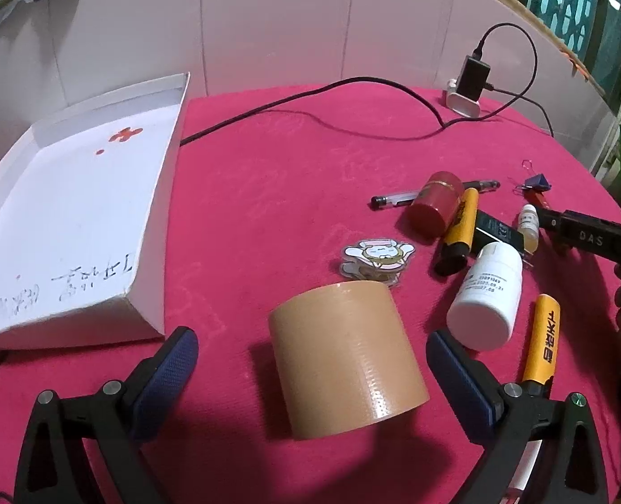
[INFO] straight-line distance pixel 224,329 to the tape roll at 347,360: 73 mm
[INFO] straight-line distance pixel 314,151 to pixel 429,296: 153 mm
[INFO] straight-line distance pixel 316,388 to pixel 401,61: 473 mm
[INFO] straight-line distance pixel 442,65 to pixel 154,53: 460 mm
[INFO] estimated depth of the tape roll at 347,360: 78 mm
